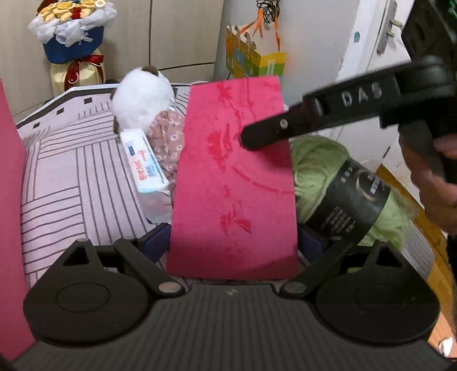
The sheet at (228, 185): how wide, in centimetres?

8.5 cm

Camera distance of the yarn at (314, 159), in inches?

5.8 in

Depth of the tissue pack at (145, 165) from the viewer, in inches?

5.8 in

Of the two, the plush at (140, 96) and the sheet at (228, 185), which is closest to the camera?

the sheet

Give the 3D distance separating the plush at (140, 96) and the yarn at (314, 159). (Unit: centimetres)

16.2 cm

